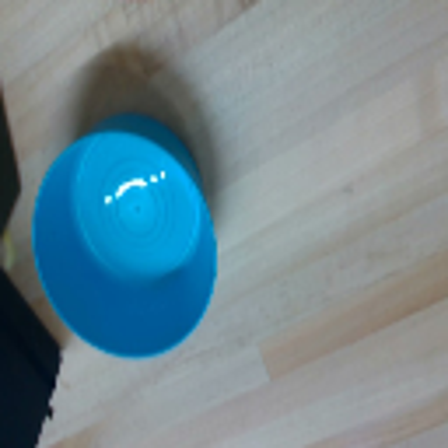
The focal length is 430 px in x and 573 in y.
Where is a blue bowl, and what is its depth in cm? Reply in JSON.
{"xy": [124, 243], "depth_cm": 31.1}
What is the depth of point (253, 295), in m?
0.332
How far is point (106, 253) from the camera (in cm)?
31.2
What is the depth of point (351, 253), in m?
0.319
